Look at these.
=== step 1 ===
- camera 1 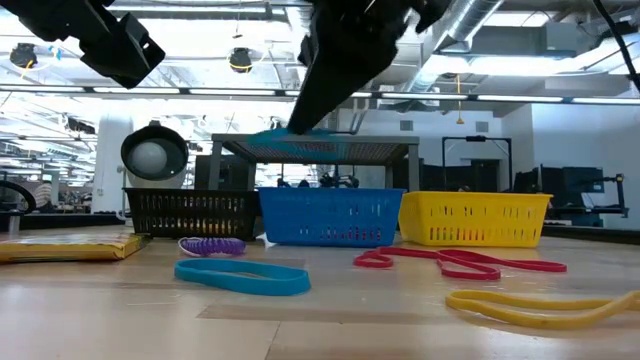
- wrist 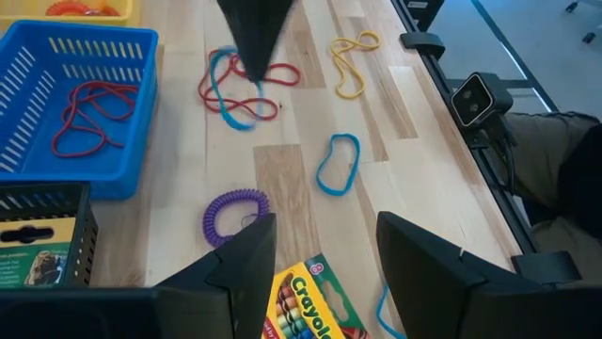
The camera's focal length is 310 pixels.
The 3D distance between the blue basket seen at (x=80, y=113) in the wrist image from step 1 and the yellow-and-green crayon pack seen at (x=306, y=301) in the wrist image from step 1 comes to 258 millimeters.
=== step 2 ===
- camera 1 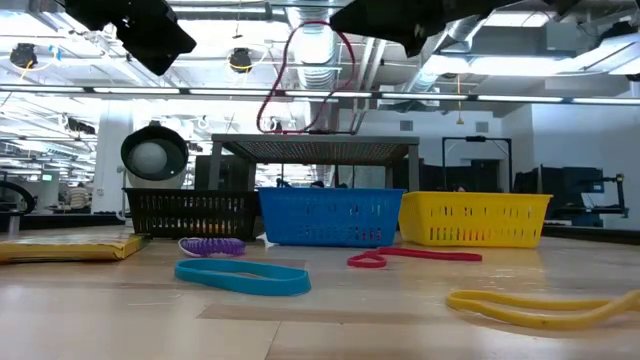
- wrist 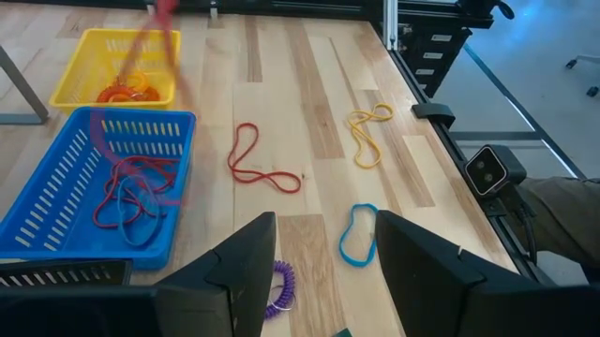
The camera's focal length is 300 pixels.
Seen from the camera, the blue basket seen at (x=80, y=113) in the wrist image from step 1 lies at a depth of 274 millimeters.
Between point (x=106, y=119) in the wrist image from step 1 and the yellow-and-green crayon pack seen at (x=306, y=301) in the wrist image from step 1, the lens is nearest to the yellow-and-green crayon pack seen at (x=306, y=301) in the wrist image from step 1.
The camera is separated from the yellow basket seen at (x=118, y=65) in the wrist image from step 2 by 405 millimeters.
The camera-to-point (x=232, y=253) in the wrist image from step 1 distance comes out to 72 millimeters.
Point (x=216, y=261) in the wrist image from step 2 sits 67 millimeters from the camera.
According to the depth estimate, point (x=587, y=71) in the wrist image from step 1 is 1949 millimeters from the camera.
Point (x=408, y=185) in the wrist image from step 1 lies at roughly 294 millimeters from the camera.
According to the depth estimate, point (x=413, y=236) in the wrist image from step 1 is 83 millimeters from the camera.
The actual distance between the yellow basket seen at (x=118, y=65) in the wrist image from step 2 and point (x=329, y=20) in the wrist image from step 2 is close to 393 millimeters.
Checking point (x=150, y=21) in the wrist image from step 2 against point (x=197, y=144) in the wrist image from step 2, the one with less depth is point (x=197, y=144) in the wrist image from step 2.
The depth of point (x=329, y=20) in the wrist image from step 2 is 602 millimeters.
